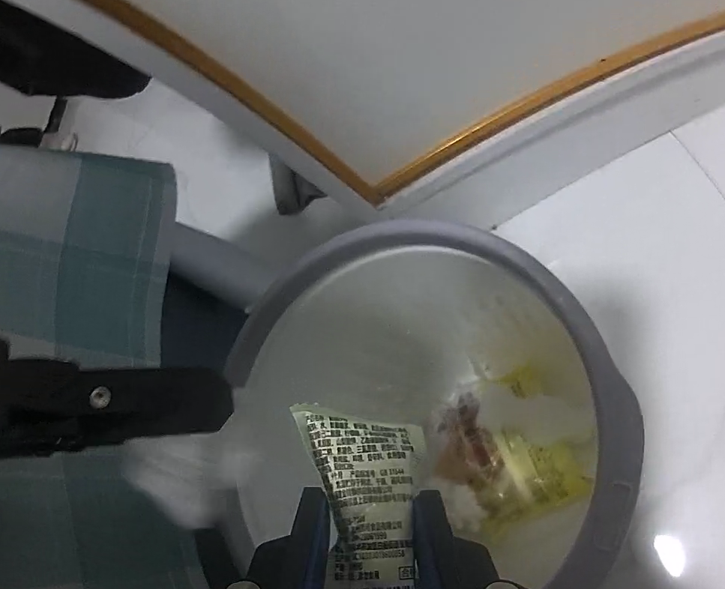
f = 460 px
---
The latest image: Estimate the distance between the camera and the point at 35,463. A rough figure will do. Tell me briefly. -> Around 0.19 meters.
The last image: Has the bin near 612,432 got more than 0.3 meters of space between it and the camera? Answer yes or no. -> No.
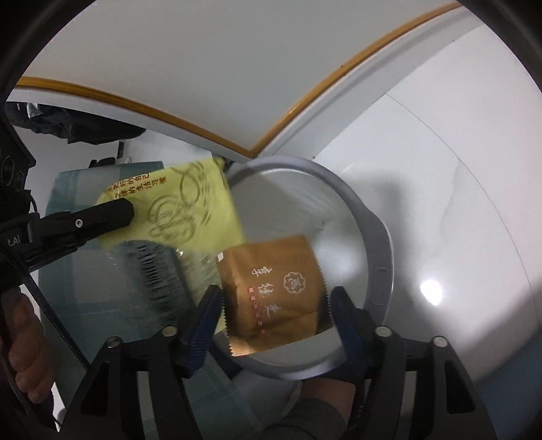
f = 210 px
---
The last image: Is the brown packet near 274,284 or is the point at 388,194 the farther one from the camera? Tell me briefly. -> The point at 388,194 sits farther back.
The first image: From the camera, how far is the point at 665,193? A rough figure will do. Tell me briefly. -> I'd say 0.35 meters.
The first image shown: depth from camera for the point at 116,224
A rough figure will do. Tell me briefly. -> It's about 0.30 meters away.
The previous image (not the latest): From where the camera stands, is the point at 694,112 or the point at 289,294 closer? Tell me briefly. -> It looks like the point at 289,294 is nearer.
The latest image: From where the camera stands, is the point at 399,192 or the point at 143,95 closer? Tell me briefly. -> The point at 143,95 is closest.
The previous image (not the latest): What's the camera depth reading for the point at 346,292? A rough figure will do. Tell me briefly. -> I'd say 0.23 meters.
